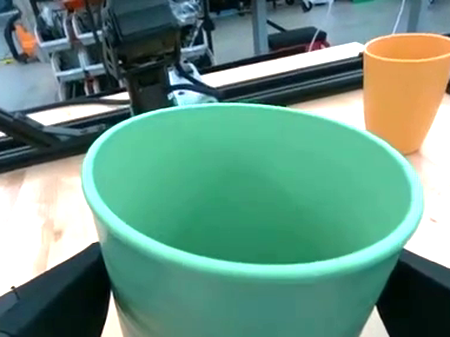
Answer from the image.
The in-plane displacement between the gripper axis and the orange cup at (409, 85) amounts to 171 mm right and 27 mm up.
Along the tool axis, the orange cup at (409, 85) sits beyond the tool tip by 251 mm.
